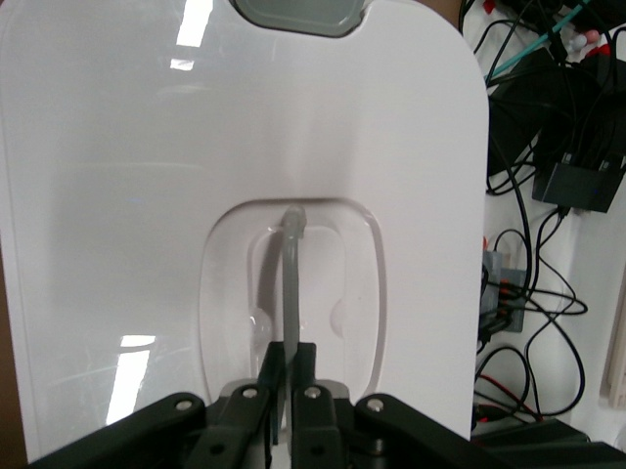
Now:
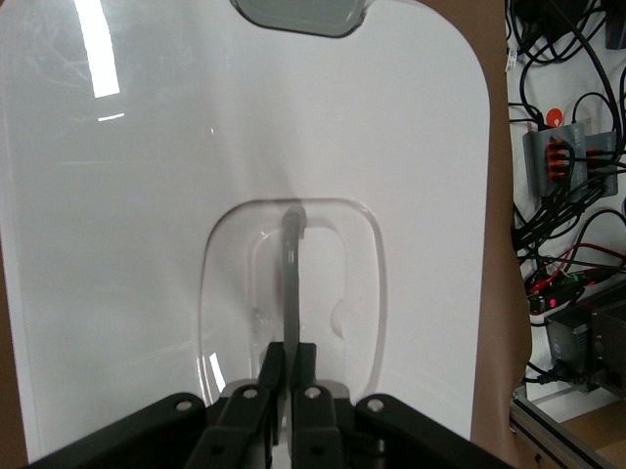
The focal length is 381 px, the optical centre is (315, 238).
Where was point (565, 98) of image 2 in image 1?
[492, 228]
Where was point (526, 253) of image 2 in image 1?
hidden
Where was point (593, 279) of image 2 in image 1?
[486, 416]
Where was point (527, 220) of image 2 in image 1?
hidden
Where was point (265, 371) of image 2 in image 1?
on the gripper
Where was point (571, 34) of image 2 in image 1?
[506, 174]
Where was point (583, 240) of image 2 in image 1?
[483, 372]
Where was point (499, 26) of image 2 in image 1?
hidden
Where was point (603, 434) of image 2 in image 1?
out of view
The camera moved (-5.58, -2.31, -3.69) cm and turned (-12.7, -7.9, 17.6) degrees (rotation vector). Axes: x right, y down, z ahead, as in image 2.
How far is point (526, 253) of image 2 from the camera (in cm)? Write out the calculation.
In image 1: hidden, so can't triangulate
Estimated depth ≈ 57.5 cm
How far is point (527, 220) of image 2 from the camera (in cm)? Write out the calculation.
In image 1: hidden, so can't triangulate
Estimated depth ≈ 56.6 cm
